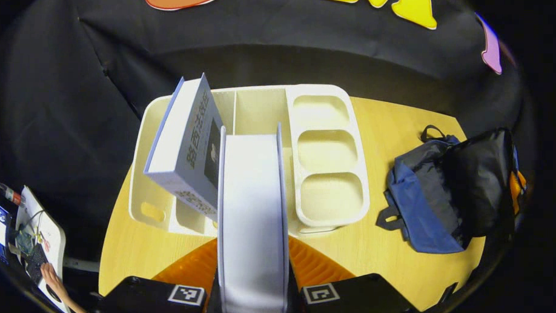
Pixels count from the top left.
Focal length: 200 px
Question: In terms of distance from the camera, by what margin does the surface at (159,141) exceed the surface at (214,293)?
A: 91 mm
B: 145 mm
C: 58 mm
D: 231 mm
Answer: A

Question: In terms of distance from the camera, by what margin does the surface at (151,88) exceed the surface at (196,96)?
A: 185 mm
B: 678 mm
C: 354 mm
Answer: C

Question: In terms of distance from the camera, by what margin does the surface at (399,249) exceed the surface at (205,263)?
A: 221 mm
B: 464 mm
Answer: A

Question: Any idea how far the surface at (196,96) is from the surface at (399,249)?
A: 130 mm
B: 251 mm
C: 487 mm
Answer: C

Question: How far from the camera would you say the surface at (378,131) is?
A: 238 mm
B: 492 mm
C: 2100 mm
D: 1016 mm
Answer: B

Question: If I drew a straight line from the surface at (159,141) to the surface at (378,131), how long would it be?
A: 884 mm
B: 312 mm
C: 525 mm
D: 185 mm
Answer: C

